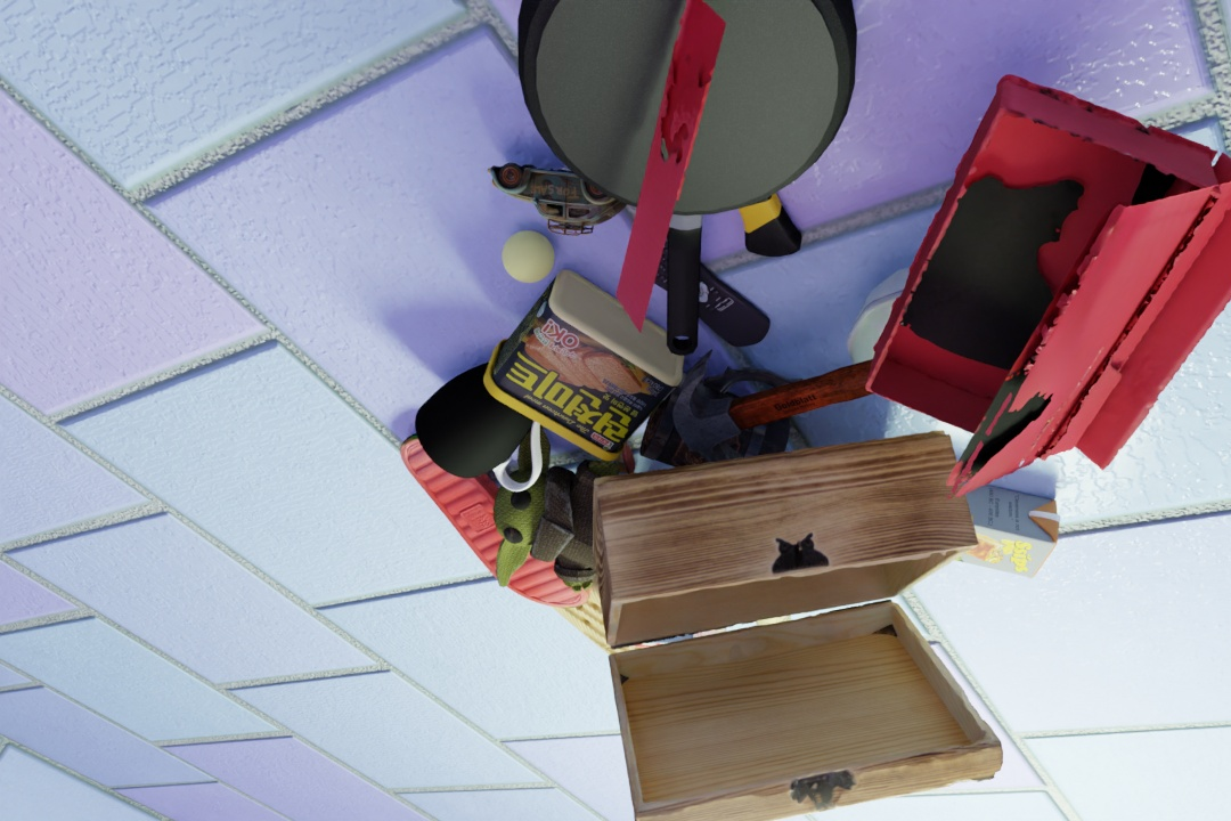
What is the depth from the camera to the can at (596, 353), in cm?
85.5
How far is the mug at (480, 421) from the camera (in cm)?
93.3
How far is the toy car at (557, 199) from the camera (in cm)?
74.5
